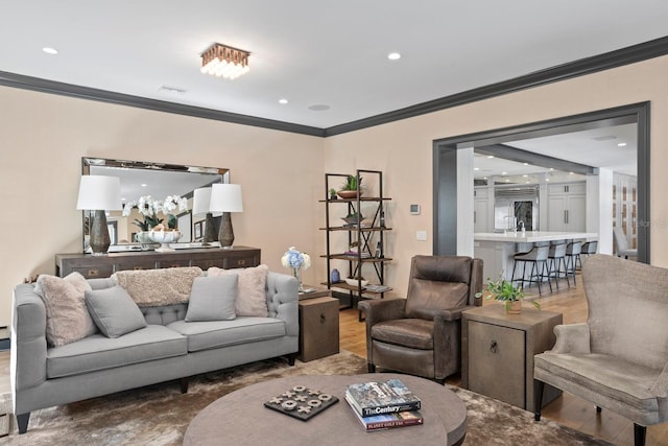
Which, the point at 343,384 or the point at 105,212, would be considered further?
the point at 105,212

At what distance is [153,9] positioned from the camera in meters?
2.81

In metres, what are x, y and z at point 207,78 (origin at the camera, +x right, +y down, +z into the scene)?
(-1.24, -1.41, 4.19)

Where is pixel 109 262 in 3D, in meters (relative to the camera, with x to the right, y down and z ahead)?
(-2.16, 0.38, 4.09)

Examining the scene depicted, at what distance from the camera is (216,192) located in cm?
512

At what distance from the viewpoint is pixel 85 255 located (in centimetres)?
420

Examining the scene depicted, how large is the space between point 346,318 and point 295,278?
194 centimetres

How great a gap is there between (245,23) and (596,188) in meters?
9.51

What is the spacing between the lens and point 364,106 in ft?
17.1

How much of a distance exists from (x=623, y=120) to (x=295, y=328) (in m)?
3.38

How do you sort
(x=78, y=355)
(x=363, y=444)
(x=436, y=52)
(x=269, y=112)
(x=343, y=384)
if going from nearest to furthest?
(x=363, y=444) < (x=343, y=384) < (x=78, y=355) < (x=436, y=52) < (x=269, y=112)

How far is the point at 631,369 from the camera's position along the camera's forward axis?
243 centimetres

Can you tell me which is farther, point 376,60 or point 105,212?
point 105,212

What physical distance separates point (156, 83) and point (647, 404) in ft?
15.1

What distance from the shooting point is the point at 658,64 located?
11.0ft

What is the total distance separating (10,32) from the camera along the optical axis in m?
3.16

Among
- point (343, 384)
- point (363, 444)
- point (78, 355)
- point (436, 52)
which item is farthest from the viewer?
point (436, 52)

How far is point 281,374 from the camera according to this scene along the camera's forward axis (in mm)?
3465

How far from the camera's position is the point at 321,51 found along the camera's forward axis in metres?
3.54

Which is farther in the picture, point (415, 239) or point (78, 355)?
point (415, 239)

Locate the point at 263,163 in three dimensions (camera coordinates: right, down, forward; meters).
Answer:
(-0.96, -0.81, 5.85)

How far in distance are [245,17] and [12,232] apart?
3.17 metres

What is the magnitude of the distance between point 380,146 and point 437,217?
4.37 ft
